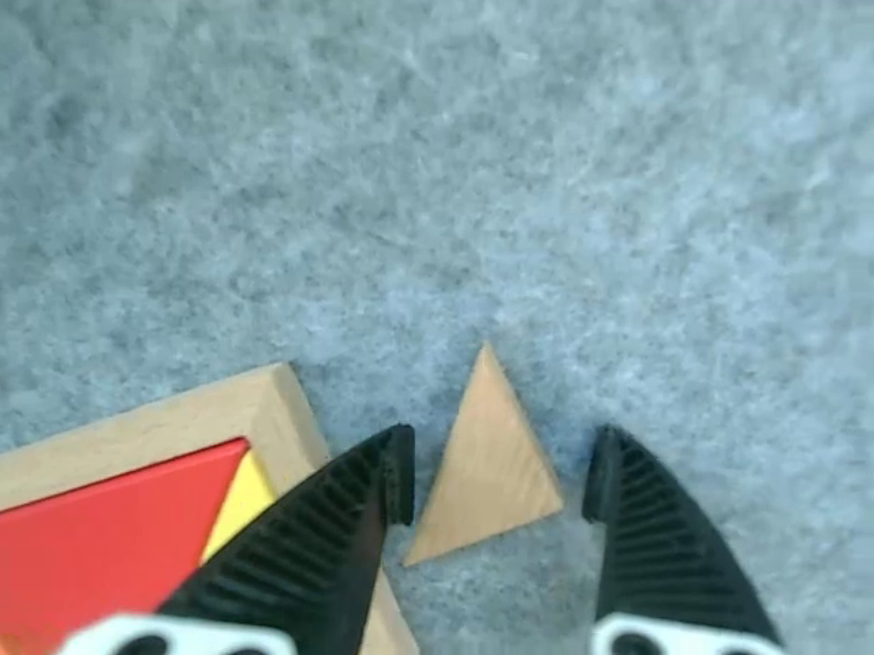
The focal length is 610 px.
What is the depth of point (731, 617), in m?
0.078
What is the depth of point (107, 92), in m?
0.109
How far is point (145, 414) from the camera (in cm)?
12.0
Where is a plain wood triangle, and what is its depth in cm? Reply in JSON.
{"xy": [485, 457], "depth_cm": 11.3}
